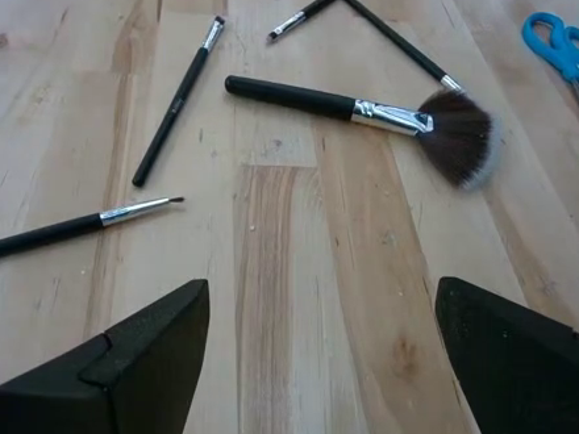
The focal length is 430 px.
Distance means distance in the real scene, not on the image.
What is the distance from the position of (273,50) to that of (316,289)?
0.522ft

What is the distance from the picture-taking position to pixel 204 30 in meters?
0.263

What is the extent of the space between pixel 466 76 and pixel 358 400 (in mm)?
219

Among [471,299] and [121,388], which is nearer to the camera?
[121,388]

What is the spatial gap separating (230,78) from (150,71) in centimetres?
4.6

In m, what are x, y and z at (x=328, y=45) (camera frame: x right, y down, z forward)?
(0.025, -0.110, 0.273)

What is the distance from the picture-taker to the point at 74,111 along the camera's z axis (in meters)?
0.211

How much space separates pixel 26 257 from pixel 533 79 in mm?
313

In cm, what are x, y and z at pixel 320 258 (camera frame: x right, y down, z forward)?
(1.3, 1.8, 18.4)

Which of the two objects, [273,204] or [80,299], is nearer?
[80,299]

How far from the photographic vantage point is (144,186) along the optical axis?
192 mm

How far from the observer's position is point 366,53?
0.900 feet

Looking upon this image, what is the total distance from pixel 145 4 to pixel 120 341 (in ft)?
0.852

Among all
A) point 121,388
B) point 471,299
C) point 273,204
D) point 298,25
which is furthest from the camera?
point 298,25

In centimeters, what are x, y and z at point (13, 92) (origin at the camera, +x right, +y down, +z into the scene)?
(-13.9, -6.3, 21.2)

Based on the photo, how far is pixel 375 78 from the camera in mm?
261

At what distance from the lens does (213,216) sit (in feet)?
0.619

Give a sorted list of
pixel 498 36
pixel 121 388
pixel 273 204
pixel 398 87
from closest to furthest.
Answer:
pixel 121 388 < pixel 273 204 < pixel 398 87 < pixel 498 36

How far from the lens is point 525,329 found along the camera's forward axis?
0.246 ft

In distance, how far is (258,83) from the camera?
0.755 feet

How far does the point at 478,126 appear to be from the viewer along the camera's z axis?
227 mm

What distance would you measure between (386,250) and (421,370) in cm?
5.3

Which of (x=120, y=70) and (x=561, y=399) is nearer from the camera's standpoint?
(x=561, y=399)
